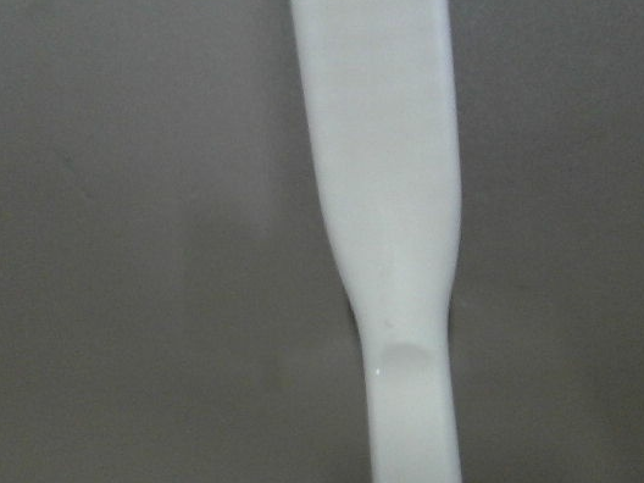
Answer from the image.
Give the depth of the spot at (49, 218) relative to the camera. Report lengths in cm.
~23.1 centimeters

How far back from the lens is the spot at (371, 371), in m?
~0.205 meters

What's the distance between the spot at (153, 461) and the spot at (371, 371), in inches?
~4.2 inches

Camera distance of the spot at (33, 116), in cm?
~22.6 centimeters

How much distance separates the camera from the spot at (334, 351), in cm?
~21.8 centimeters

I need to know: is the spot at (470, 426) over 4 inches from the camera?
Yes

